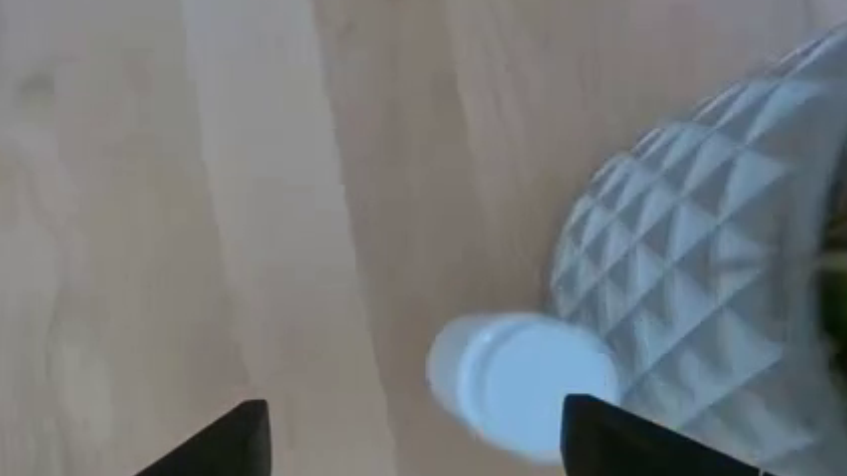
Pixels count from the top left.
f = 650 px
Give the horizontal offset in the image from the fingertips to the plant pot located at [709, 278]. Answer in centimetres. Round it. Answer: right 7
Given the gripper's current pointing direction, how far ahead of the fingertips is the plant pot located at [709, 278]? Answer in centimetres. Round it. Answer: 4
